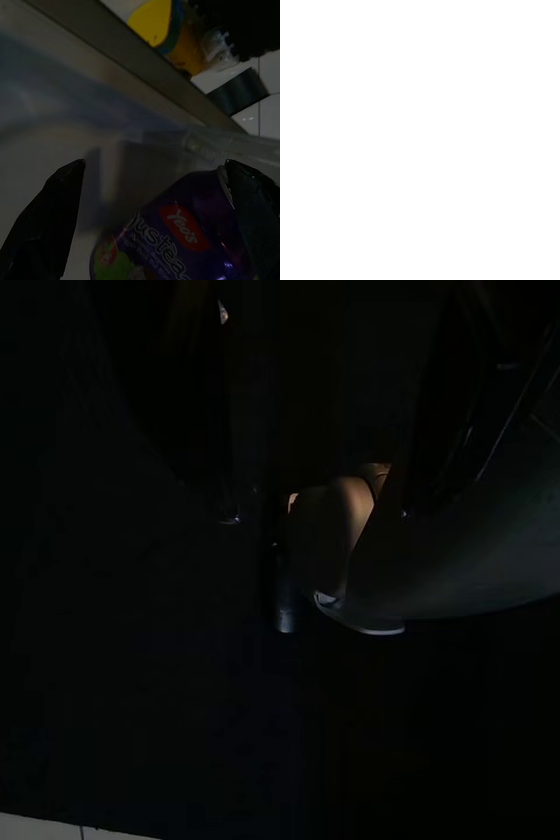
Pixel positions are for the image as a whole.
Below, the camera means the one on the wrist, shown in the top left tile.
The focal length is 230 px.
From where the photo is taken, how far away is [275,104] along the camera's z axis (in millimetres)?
790

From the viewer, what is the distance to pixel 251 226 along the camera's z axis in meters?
0.089

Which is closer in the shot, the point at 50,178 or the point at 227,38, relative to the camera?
the point at 50,178

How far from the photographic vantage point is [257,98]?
2.666 feet

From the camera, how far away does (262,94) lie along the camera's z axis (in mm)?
809

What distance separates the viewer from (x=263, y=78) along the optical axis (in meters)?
0.816

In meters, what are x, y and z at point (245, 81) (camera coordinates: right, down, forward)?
(0.377, -0.207, 0.828)

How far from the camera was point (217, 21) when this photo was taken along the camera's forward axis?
0.809 meters

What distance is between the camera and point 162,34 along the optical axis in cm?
81.4

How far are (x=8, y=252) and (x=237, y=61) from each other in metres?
0.947

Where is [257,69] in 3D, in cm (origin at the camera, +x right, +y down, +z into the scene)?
(42.0, -25.3, 82.8)

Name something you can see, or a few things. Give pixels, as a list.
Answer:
- clear door shelf (254,146)

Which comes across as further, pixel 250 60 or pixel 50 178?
pixel 250 60

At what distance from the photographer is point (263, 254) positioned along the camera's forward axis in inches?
3.17

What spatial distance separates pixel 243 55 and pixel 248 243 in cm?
91.1

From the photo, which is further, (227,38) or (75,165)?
(227,38)

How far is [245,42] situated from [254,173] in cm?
89.9

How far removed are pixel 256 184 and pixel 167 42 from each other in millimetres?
840
